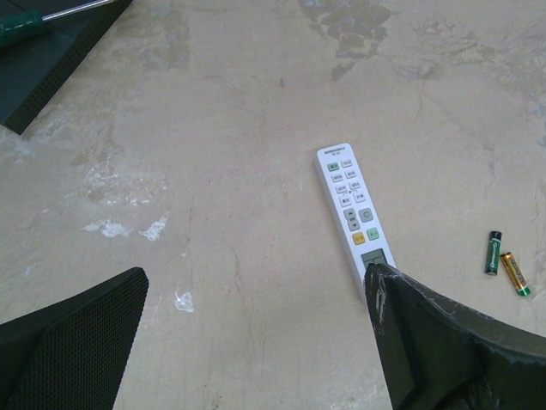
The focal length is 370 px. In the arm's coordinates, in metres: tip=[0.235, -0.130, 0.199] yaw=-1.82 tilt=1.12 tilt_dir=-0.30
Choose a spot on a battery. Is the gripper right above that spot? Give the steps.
Battery: at (508, 260)
Going straight down, the gripper lands at: (249, 293)
Error right in the picture ~ 0.250 m
Error up in the picture ~ 0.033 m
Picture right, in the arm's axes = (cos(yaw), sin(yaw)) = (cos(-1.82), sin(-1.82)) = (-0.247, -0.969)
Picture up, in the arm's axes = (-sin(yaw), cos(yaw)) = (0.969, -0.247)
Move = error right * picture right + error up * picture up = 0.250 * (-0.247, -0.969) + 0.033 * (0.969, -0.247) = (-0.030, -0.250) m
Target = tip + move = (0.235, -0.130) + (-0.030, -0.250) = (0.205, -0.380) m
Length of the move = sqrt((-0.030)**2 + (-0.250)**2) = 0.252 m
Lined up (within 0.02 m)? 0.252 >= 0.02, so no
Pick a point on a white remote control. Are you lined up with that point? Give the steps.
White remote control: at (342, 178)
Going straight down, the gripper lands at: (249, 293)
Error right in the picture ~ 0.082 m
Error up in the picture ~ 0.102 m
Picture right, in the arm's axes = (cos(yaw), sin(yaw)) = (cos(-1.82), sin(-1.82)) = (-0.247, -0.969)
Picture up, in the arm's axes = (-sin(yaw), cos(yaw)) = (0.969, -0.247)
Move = error right * picture right + error up * picture up = 0.082 * (-0.247, -0.969) + 0.102 * (0.969, -0.247) = (0.079, -0.105) m
Target = tip + move = (0.235, -0.130) + (0.079, -0.105) = (0.314, -0.235) m
Length of the move = sqrt(0.079**2 + (-0.105)**2) = 0.131 m
Lined up (within 0.02 m)? 0.131 >= 0.02, so no
